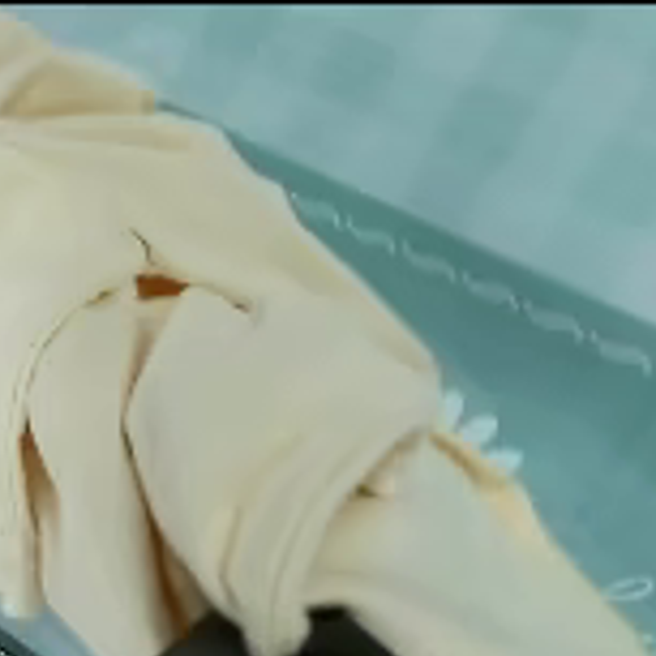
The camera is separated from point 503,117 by 53 cm.
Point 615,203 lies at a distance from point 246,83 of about 21 cm.
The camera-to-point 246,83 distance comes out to 57 cm.
